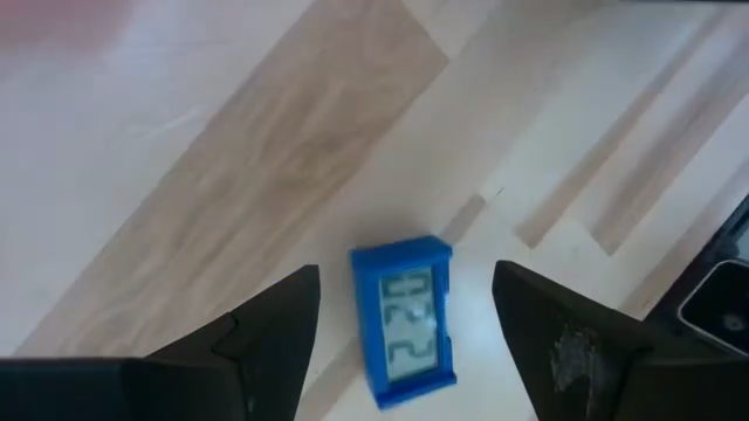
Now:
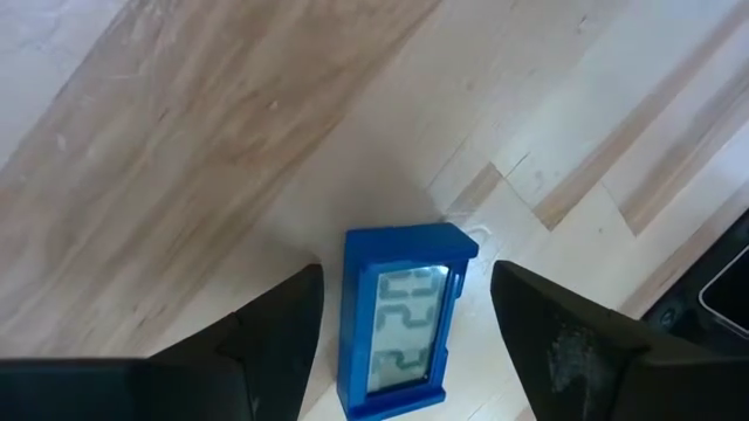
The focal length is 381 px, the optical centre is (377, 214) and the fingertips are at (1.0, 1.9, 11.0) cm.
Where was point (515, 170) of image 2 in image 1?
[496, 199]
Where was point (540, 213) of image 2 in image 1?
[521, 234]
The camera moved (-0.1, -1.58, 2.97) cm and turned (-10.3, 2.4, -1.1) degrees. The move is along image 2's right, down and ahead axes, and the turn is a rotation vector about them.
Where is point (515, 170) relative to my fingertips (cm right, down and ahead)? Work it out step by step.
Same point in image 1: (496, 199)
Lens distortion: small
With the camera's turn undone = (496, 199) rotated by (10.3, -2.4, 1.1) degrees = (482, 132)
Parallax in y = 132 - 170 = -38 px
Pixels from centre = 132 - 214 = -82 px
Depth = (focal length · move down - pixels from centre · move ahead) / parallax = (381 · (-1.58) - (-82) · 2.97) / (-38) = (-601.98 - (-243.54)) / (-38) = -358.44 / (-38) = 9.4 cm
Right of the camera = (x - centre x) · depth / focal length = (515 - 377) · 9.4 / 381 = 3.4 cm
Down from the camera = (y - centre y) · depth / focal length = (170 - 214) · 9.4 / 381 = -1.1 cm
From the fingertips = (right, down, depth) - fingertips = (3.4, -1.1, 9.4) - (1.0, 1.9, 11.0) = (2.4, -3.0, -1.6) cm
Between the fingers? no
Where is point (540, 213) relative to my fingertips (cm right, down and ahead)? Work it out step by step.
Same point in image 1: (521, 234)
Lens distortion: small
With the camera's turn undone = (521, 234) rotated by (10.3, -2.4, 1.1) degrees = (504, 168)
Parallax in y = 168 - 213 = -45 px
Pixels from centre = 168 - 214 = -46 px
Depth = (focal length · move down - pixels from centre · move ahead) / parallax = (381 · (-1.58) - (-46) · 2.97) / (-45) = (-601.98 - (-136.62)) / (-45) = -465.36 / (-45) = 10.3 cm
Right of the camera = (x - centre x) · depth / focal length = (540 - 377) · 10.3 / 381 = 4.4 cm
Down from the camera = (y - centre y) · depth / focal length = (213 - 214) · 10.3 / 381 = 0.0 cm
From the fingertips = (right, down, depth) - fingertips = (4.4, 0.0, 10.3) - (1.0, 1.9, 11.0) = (3.4, -1.9, -0.7) cm
Between the fingers? no
